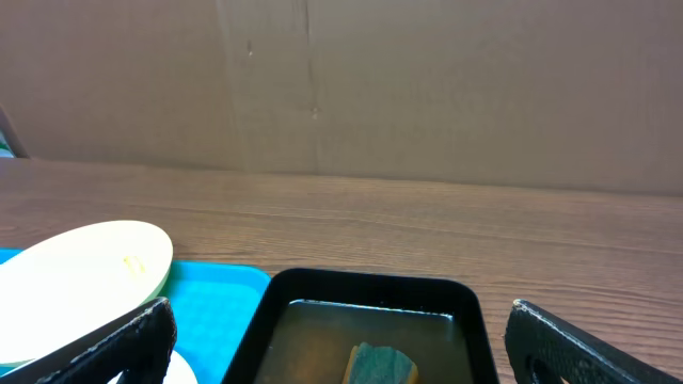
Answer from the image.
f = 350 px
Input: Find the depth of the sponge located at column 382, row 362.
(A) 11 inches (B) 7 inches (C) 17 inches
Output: A
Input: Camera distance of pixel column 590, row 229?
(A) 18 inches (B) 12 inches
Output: A
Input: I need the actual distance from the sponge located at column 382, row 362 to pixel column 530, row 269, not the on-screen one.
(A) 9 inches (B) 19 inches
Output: A
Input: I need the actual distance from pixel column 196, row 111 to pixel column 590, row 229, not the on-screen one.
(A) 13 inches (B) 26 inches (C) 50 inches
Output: B
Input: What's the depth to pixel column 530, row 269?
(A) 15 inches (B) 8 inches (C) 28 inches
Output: A
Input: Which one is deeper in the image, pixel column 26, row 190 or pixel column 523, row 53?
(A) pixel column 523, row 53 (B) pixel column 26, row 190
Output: B
